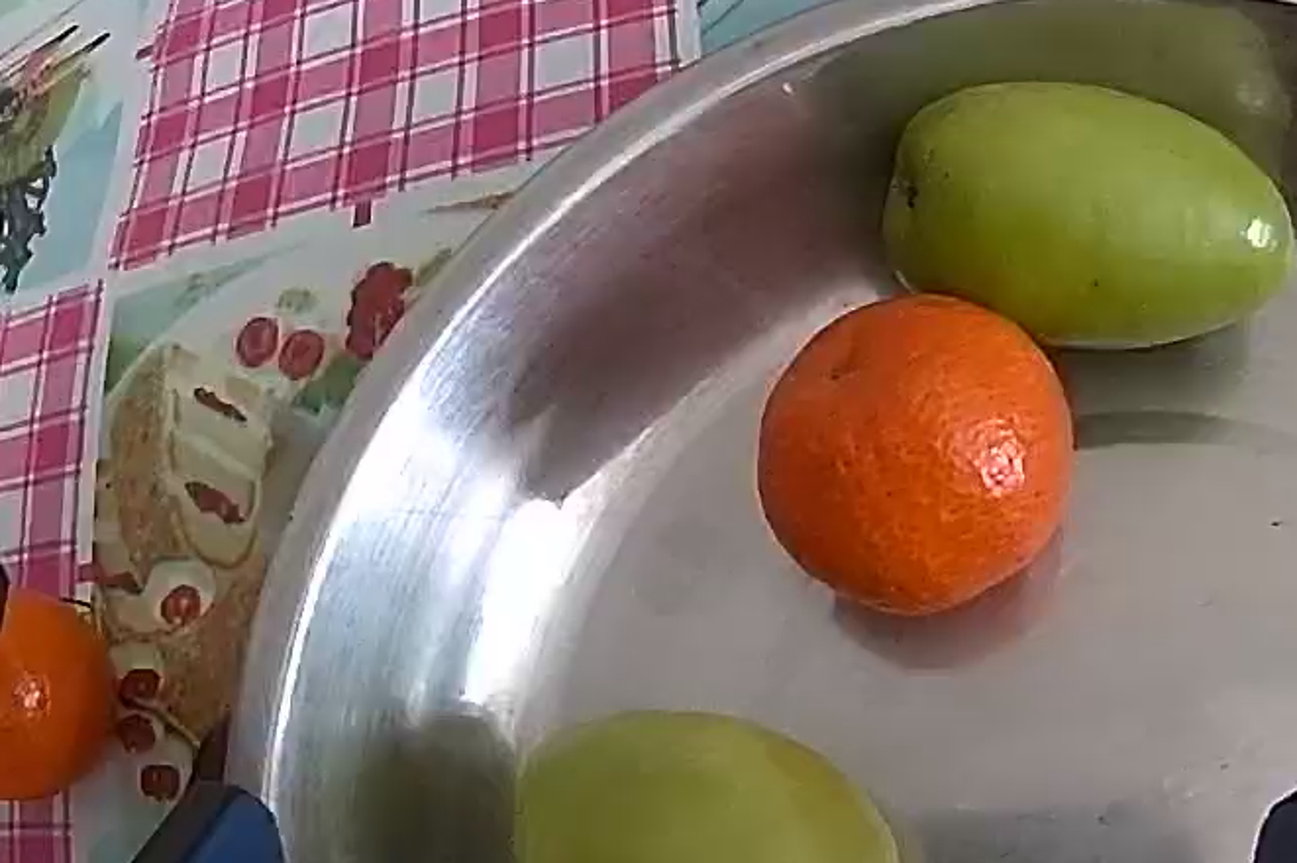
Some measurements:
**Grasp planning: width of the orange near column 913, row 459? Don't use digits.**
Four centimetres.

